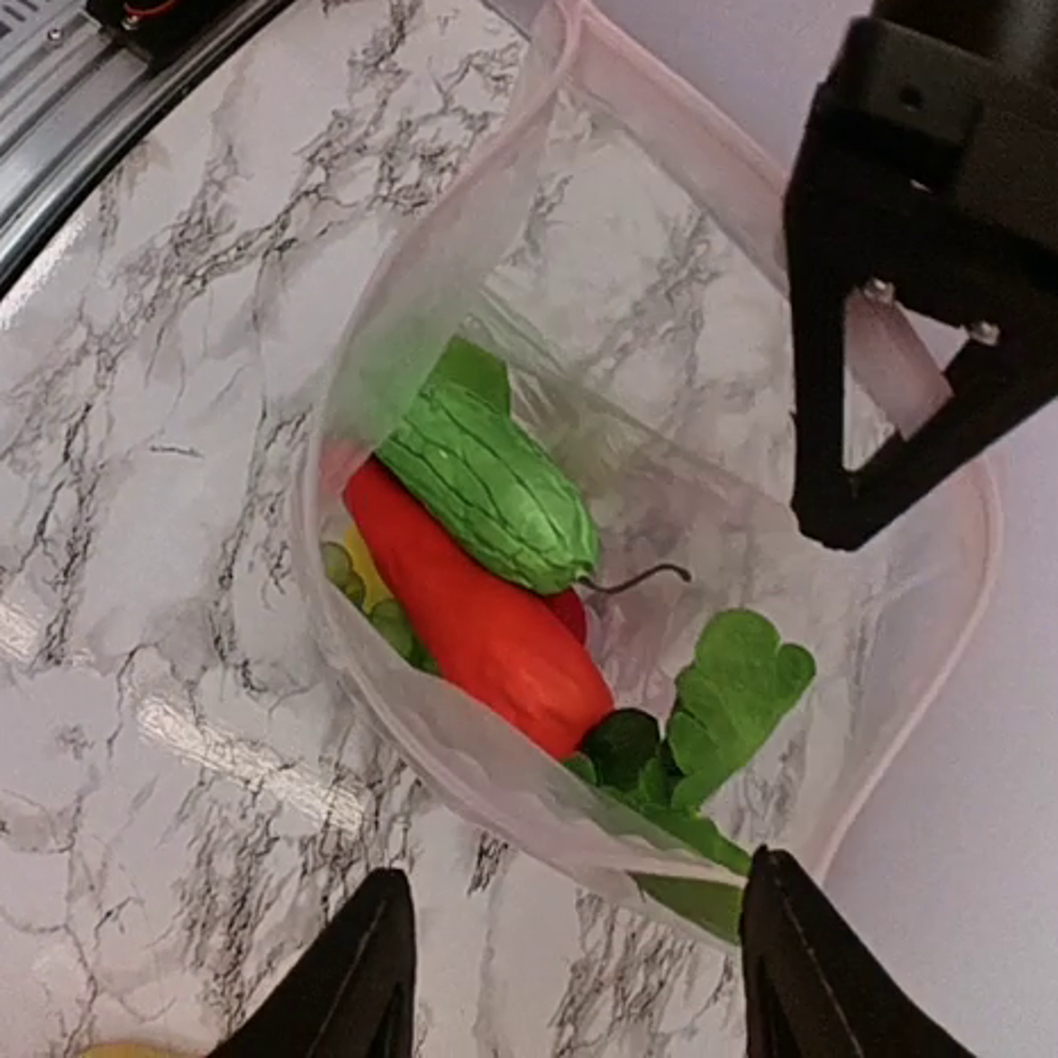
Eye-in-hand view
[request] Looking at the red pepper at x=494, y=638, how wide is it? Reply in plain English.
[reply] Looks like 3.3 cm.
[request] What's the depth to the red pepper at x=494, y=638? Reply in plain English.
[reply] The camera is 24.4 cm from the red pepper at x=494, y=638.
